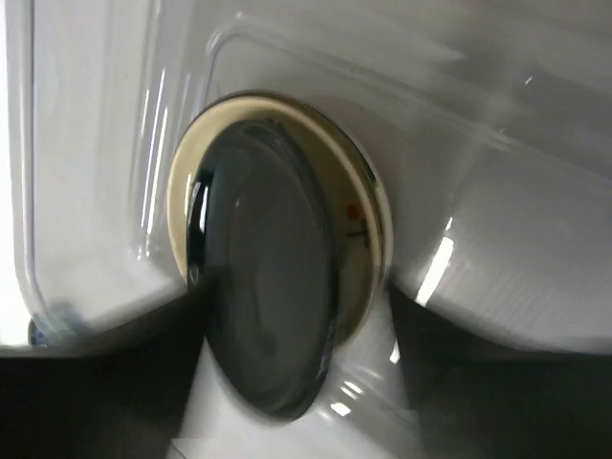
**The surface at (453, 316) — depth?
A: 38.2 centimetres
B: 9.2 centimetres
C: 18.7 centimetres**
B

**What distance is the surface at (20, 21) from the camera at?
A: 70.8 centimetres
B: 36.3 centimetres**
B

**Find the distance between the surface at (403, 65) and the camera.
A: 9.0 centimetres
B: 18.9 centimetres
C: 2.0 centimetres
D: 4.3 centimetres**
B

**Find the depth of the surface at (357, 164).
A: 11.9 centimetres
B: 16.8 centimetres**
B

